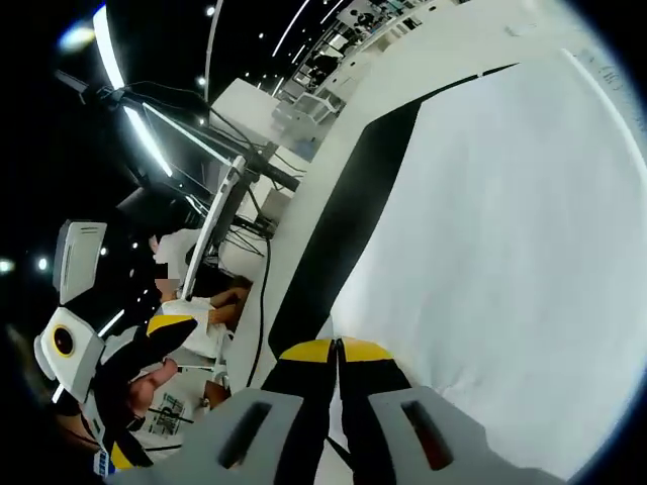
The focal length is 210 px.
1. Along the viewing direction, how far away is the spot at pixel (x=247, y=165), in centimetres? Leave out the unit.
36.2
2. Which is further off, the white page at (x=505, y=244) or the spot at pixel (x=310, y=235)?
spot at pixel (x=310, y=235)
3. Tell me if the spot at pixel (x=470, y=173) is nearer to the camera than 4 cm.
no
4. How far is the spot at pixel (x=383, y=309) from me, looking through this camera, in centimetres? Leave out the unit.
11.4
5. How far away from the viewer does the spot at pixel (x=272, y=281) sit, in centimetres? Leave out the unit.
29.7
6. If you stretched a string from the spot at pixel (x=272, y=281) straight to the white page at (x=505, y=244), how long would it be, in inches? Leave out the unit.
11.1
